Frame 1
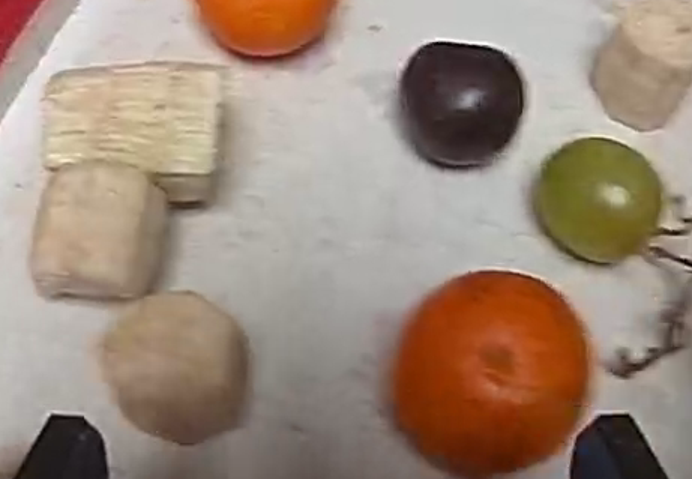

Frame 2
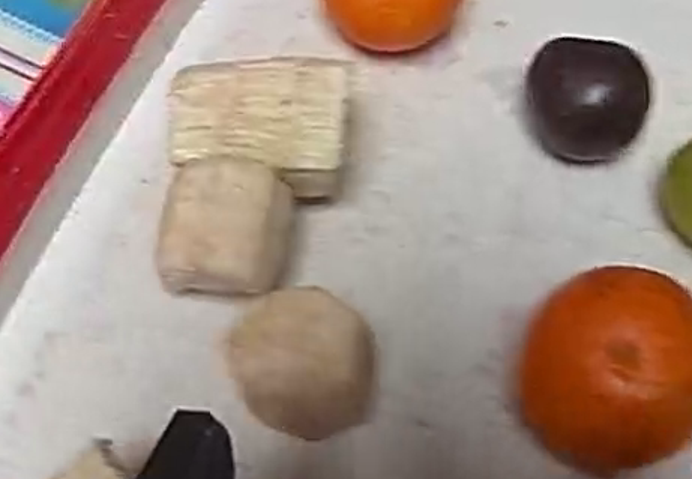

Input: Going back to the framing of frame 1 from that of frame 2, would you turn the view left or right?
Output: right
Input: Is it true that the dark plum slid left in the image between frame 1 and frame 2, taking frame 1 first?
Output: no
